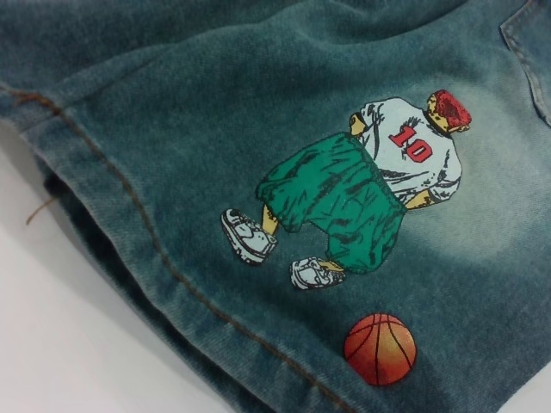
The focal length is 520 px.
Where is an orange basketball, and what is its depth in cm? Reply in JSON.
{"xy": [379, 348], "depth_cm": 20.1}
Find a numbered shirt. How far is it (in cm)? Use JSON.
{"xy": [417, 157], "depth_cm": 24.8}
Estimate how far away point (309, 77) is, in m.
0.228
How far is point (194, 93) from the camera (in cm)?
19.8
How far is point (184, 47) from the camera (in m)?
0.195
